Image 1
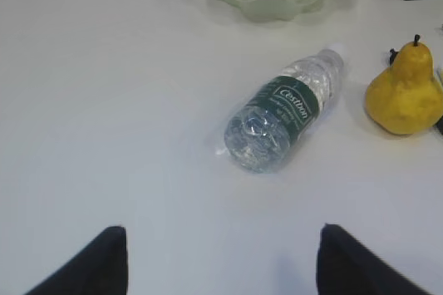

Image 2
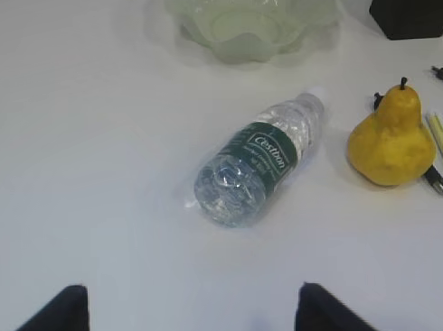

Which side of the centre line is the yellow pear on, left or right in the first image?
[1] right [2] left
1
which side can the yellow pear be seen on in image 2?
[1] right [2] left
1
